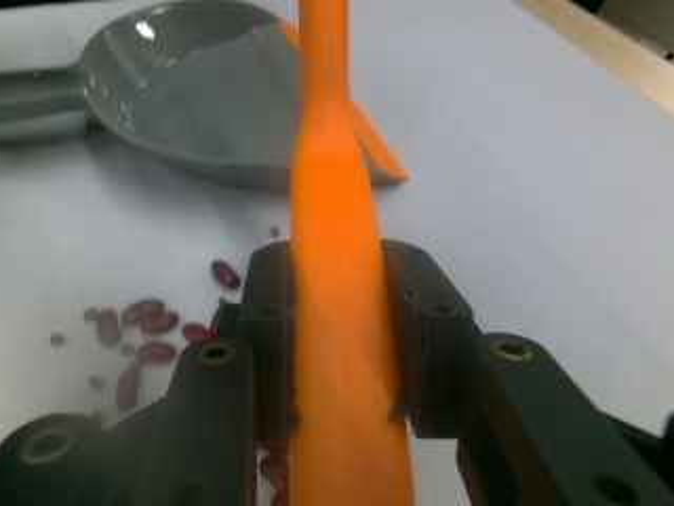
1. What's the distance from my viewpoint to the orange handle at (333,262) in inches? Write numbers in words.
Three inches
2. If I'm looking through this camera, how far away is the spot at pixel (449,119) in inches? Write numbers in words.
Eleven inches
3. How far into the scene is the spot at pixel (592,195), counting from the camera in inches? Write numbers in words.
Ten inches
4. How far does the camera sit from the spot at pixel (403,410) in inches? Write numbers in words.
Three inches
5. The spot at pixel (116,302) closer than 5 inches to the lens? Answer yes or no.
No
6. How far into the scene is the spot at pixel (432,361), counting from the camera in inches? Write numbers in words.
Three inches
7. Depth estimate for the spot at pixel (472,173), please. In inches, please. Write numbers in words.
Ten inches
